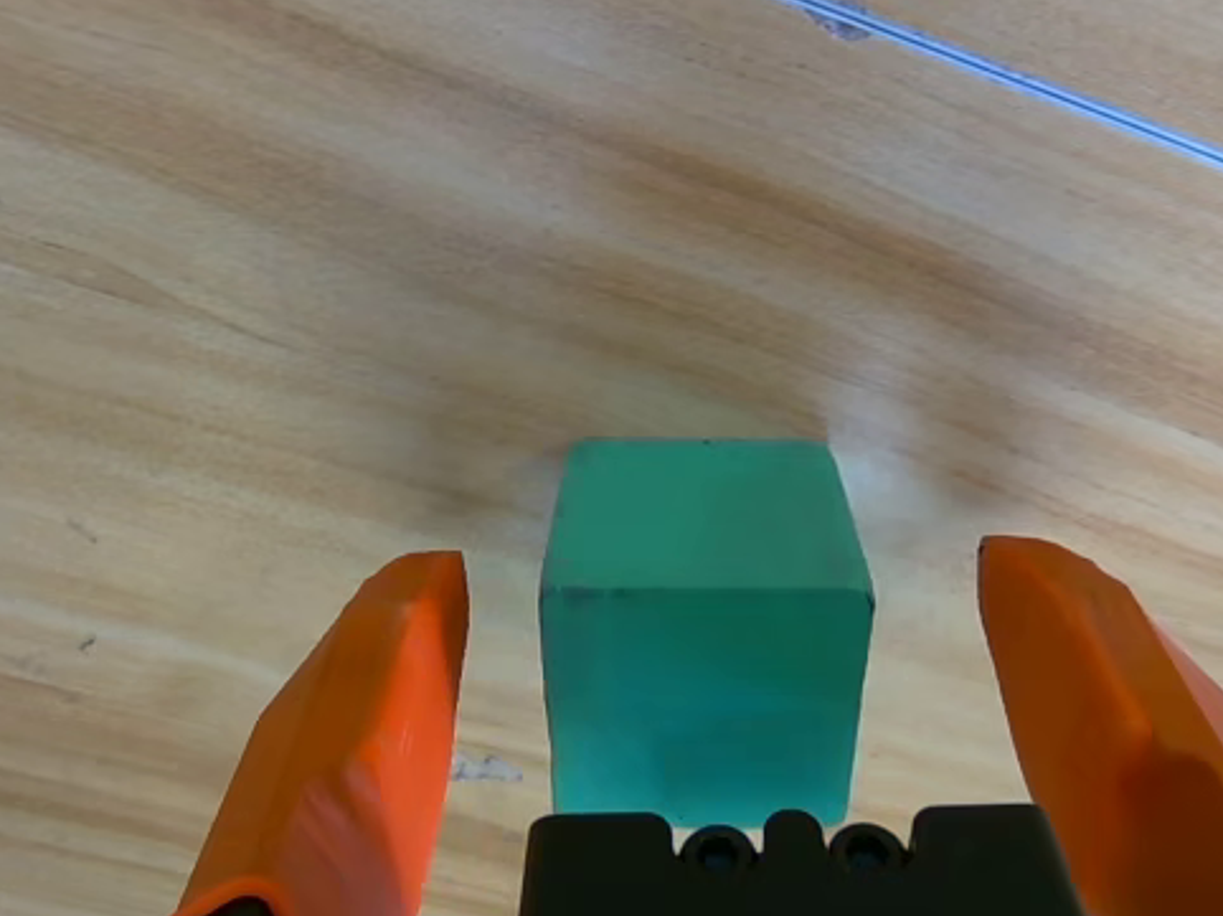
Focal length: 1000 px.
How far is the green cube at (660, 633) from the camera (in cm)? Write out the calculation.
Actual size ~ 3.9 cm
Edge pixels: (541, 633), (871, 633)
Size in pixels = 871 - 541 = 330 px
Distance = focal length * actual size / size in pixels = 1000 * 3.9 / 330 = 11.8 cm
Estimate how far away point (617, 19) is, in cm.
12.3
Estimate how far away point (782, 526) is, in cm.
12.7
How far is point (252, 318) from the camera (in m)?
0.143
